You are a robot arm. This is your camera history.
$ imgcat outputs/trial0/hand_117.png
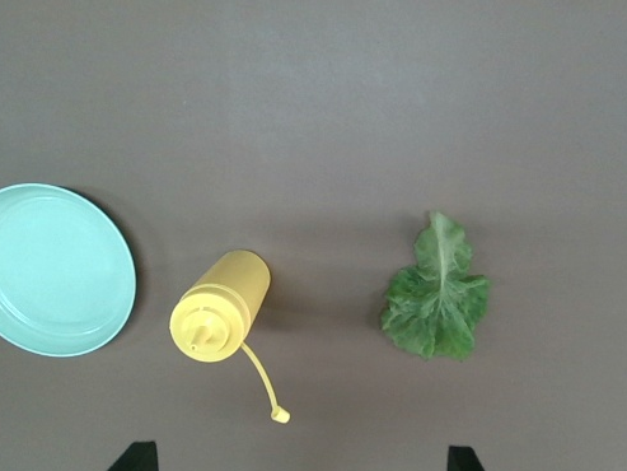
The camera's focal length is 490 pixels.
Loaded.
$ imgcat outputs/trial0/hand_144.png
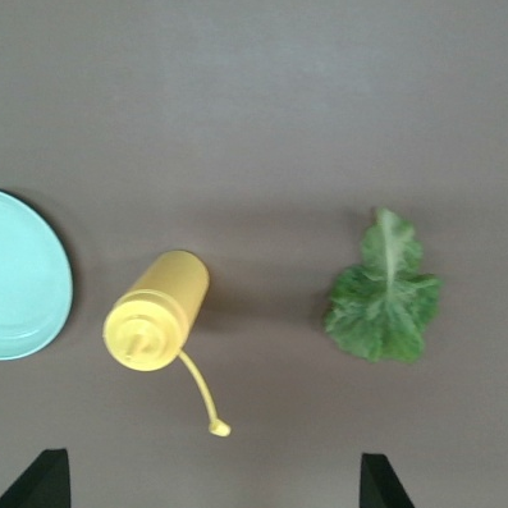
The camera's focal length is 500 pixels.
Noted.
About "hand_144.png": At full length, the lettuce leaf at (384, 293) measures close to 15.6 cm.
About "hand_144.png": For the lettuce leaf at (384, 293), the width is 10.8 cm.
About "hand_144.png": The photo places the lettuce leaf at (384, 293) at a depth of 51.7 cm.
